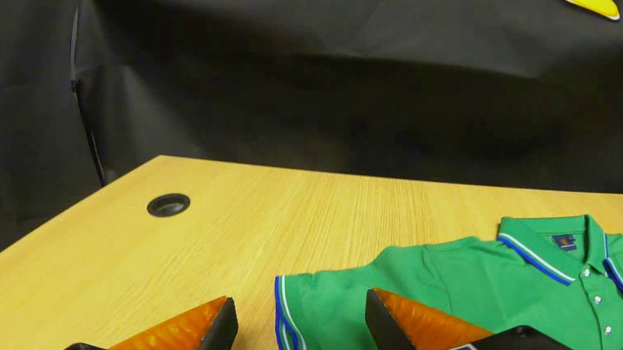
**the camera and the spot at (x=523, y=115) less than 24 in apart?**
Yes.

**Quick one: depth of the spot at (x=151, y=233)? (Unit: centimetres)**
About 24.1 cm.

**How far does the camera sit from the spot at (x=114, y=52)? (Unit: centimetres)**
About 36.1 cm.

